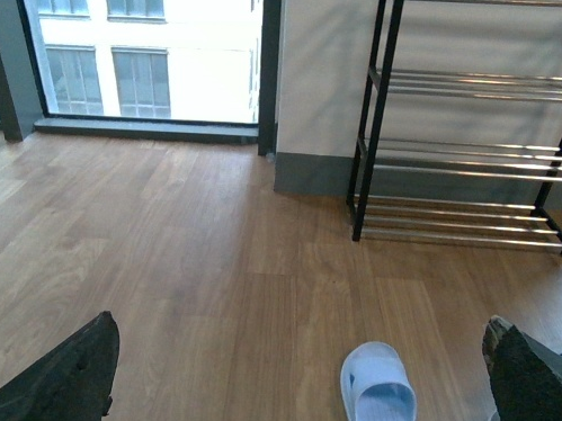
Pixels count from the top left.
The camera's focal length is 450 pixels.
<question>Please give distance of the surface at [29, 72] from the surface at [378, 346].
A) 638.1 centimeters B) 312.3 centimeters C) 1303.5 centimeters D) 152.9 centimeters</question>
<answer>D) 152.9 centimeters</answer>
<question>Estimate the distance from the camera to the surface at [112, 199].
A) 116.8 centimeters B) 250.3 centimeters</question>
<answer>A) 116.8 centimeters</answer>
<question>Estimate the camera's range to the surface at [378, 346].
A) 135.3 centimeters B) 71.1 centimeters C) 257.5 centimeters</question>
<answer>B) 71.1 centimeters</answer>
